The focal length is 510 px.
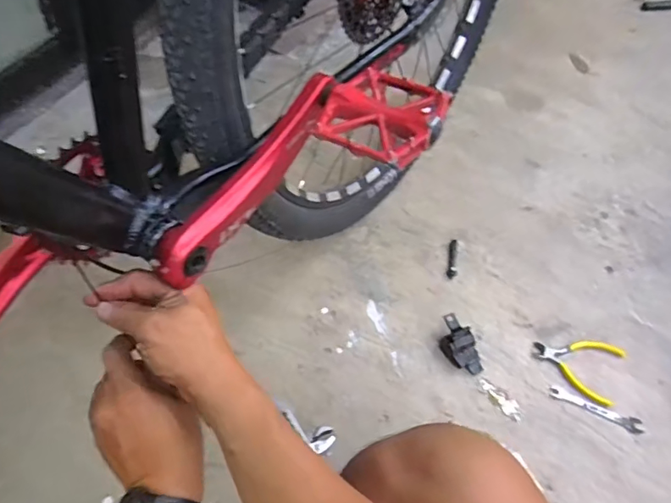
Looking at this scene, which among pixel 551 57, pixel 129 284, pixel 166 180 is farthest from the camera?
pixel 551 57

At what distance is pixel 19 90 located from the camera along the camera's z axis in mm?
929

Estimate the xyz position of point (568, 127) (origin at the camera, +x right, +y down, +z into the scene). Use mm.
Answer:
(452, -242, 1033)

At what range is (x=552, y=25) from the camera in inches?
51.35

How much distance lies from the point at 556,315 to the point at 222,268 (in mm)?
496

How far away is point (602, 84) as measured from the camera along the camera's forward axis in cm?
112.0

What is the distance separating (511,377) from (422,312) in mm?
144

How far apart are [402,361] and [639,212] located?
522 millimetres

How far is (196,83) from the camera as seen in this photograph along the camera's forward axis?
395 millimetres

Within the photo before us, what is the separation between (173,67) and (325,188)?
1.083ft

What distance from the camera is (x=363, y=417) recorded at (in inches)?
25.44

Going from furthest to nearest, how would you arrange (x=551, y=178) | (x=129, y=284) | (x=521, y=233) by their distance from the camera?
1. (x=551, y=178)
2. (x=521, y=233)
3. (x=129, y=284)

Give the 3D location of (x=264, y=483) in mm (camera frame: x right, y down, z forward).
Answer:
(-49, 158, 343)

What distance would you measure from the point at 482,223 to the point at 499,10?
0.62 meters

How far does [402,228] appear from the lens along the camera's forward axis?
32.86 inches

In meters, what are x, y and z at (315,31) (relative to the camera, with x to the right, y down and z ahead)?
(-0.044, -0.472, 1.093)

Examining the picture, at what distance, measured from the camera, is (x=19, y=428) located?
59.9 cm

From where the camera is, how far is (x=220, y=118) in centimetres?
42.2

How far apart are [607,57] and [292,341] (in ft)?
3.23

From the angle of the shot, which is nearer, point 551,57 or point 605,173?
point 605,173

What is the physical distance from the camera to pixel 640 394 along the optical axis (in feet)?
2.32

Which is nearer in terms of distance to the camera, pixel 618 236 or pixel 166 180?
pixel 166 180
